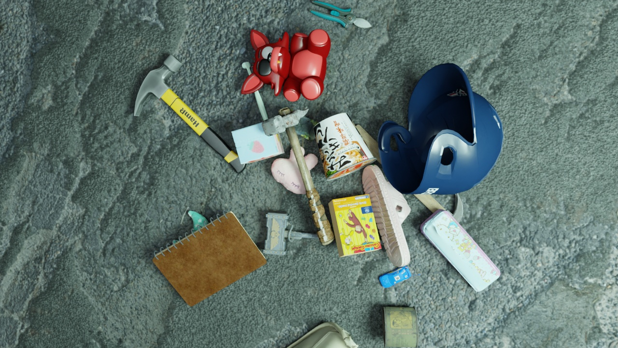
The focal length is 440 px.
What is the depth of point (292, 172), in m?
1.02
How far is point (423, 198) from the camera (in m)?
1.02
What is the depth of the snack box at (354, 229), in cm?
100.9
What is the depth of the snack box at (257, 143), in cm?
102.3
